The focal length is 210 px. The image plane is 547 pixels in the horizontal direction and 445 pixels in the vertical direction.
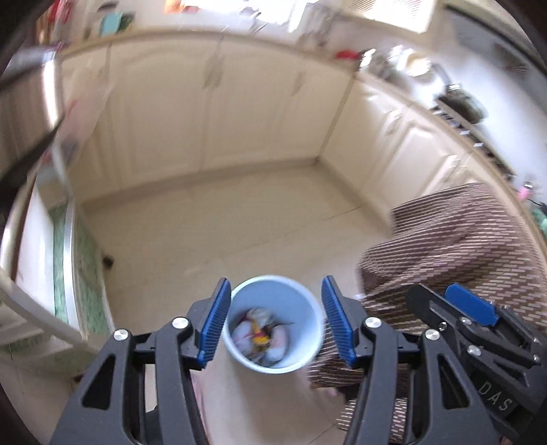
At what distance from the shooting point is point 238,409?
1.517ft

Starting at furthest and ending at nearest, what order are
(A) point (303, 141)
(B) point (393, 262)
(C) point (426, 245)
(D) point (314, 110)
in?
(A) point (303, 141), (D) point (314, 110), (B) point (393, 262), (C) point (426, 245)

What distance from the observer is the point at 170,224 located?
850 millimetres

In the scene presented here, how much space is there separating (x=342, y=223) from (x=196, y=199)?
803 millimetres

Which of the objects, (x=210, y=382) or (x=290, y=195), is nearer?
(x=210, y=382)

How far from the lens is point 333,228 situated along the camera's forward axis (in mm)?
1130

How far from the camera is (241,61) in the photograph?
65.8 centimetres

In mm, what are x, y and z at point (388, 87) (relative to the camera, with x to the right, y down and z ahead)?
(630, -790, 856)

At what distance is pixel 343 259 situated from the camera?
997 millimetres

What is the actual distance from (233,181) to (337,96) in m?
0.83

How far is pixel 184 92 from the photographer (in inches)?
25.45

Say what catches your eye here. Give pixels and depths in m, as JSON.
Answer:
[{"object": "light blue bin", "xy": [274, 292], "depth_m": 0.563}, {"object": "tiled floor", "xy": [240, 222], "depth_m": 0.969}, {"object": "brown patterned cloth", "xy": [455, 246], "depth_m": 0.231}]

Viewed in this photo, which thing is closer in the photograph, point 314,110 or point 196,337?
point 196,337

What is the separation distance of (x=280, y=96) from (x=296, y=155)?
0.48 meters

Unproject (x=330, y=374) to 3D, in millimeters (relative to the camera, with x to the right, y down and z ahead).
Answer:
(112, 295, 343)

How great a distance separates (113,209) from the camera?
79.3cm

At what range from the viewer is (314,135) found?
1.26m

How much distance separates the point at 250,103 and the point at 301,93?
0.30 m
